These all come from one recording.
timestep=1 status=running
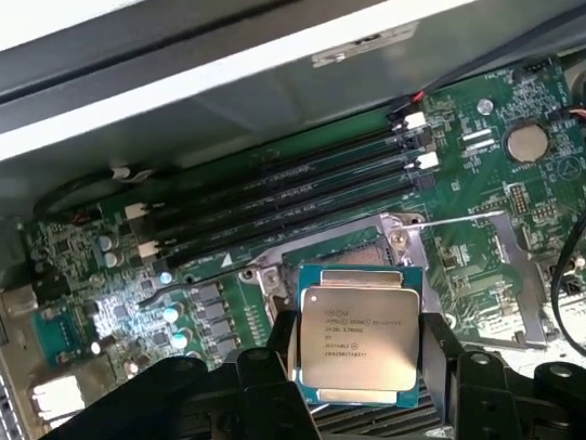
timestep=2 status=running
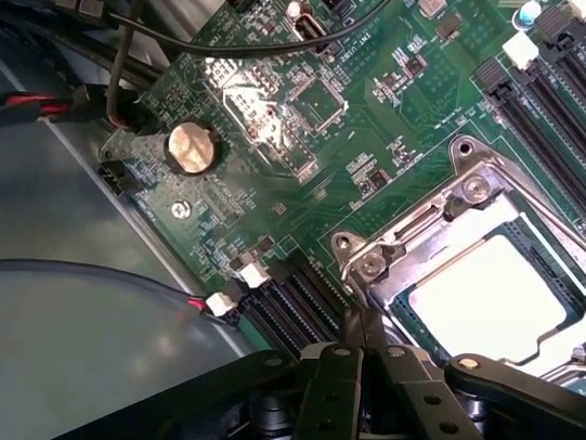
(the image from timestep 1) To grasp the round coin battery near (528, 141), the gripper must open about 2.2 cm.
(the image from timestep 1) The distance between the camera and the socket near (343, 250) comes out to 22.5 cm.
